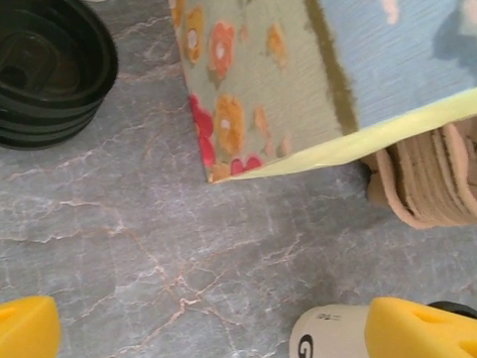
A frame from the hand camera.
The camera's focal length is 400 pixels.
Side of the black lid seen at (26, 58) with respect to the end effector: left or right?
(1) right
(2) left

(2)

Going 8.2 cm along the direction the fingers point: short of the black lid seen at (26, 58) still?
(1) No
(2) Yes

(2)

